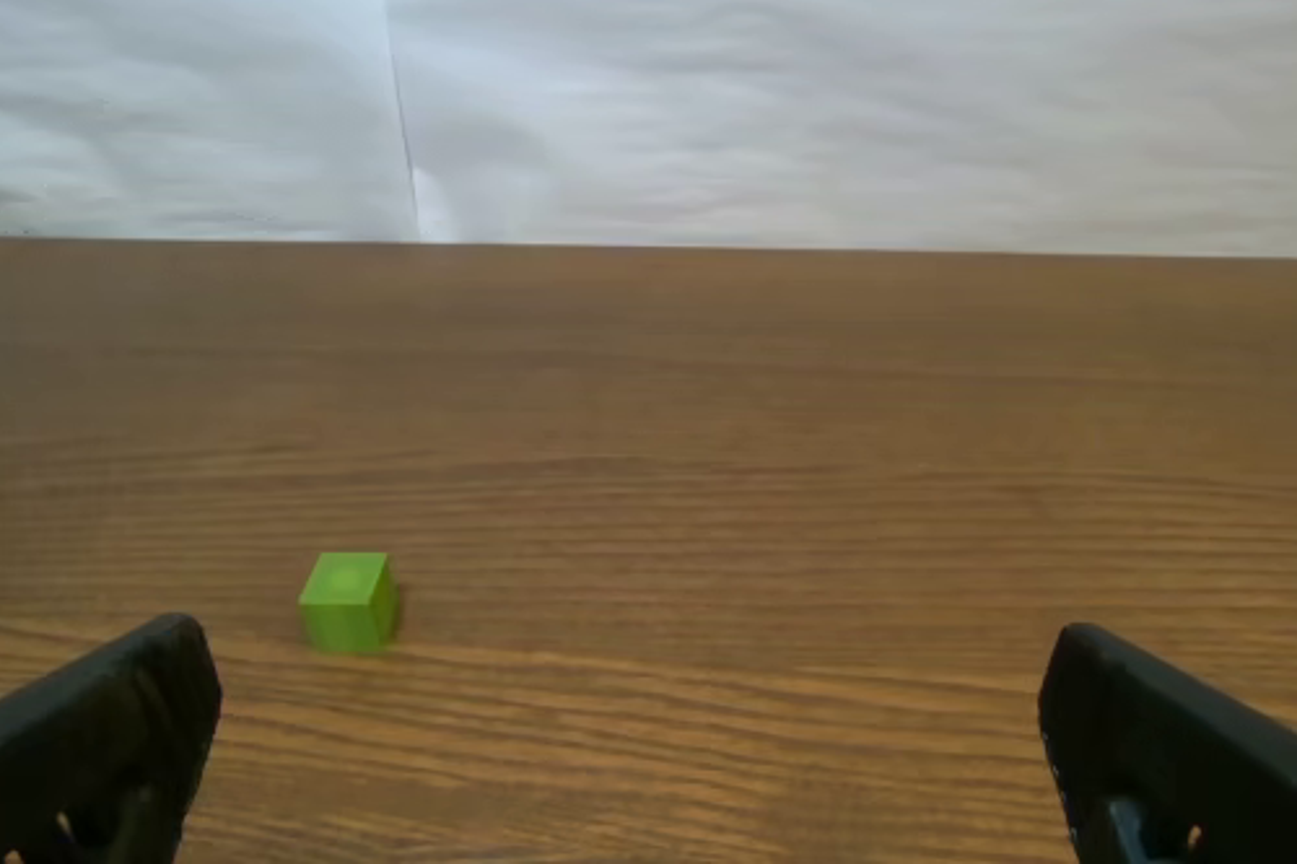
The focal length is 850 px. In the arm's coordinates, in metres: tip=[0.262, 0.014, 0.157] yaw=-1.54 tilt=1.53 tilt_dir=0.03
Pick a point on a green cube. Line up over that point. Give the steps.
Green cube: pixel (348, 600)
Where the gripper would land: below the picture
Offset right in the picture ≈ -0.104 m
Offset up in the picture ≈ 0.155 m
Picture right, in the arm's axes = (cos(yaw), sin(yaw)) = (cos(-1.54), sin(-1.54)) = (0.031, -1.000)
Picture up, in the arm's axes = (-sin(yaw), cos(yaw)) = (1.000, 0.031)
Move = offset right * picture right + offset up * picture up = -0.104 * (0.031, -1.000) + 0.155 * (1.000, 0.031) = (0.152, 0.109) m
New position = tip + move = (0.262, 0.014) + (0.152, 0.109) = (0.414, 0.123) m
Distance to move = sqrt(0.152^2 + 0.109^2) = 0.187 m
Lined up before moving (within 0.02 m)? 0.187 >= 0.02, so no
